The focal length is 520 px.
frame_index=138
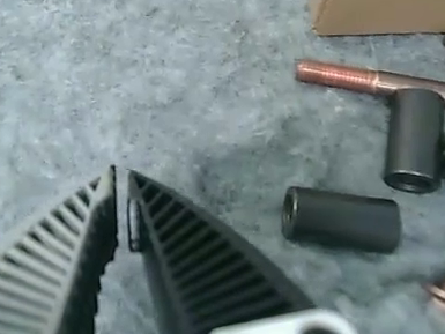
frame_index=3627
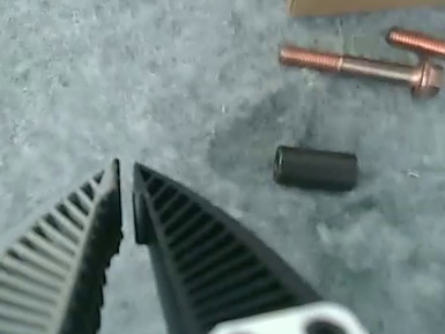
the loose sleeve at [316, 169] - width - 1.7 cm.
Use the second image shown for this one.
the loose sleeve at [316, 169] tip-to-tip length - 3.3 cm.
